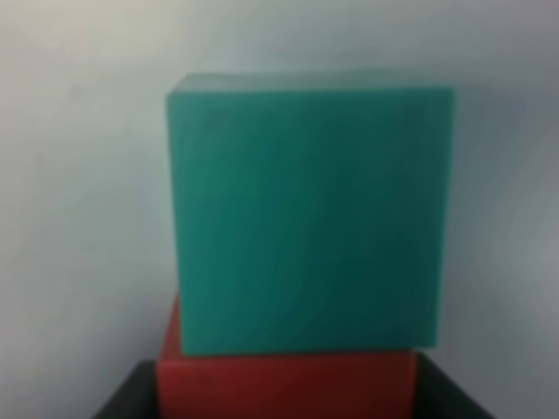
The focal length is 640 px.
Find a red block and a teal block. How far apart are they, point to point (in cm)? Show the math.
Red block: pixel (284, 411), depth: about 10.4 cm
Teal block: pixel (307, 212), depth: about 9.4 cm
Offset across the image: about 3.2 cm
Depth offset = 10.4 - 9.4 = 1.0 cm
Distance = sqrt(offset across the image^2 + depth offset^2) = sqrt(3.2^2 + 1.0^2) = 3.4 cm
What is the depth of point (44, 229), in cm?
12.5
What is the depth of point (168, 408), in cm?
10.4
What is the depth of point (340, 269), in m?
0.097
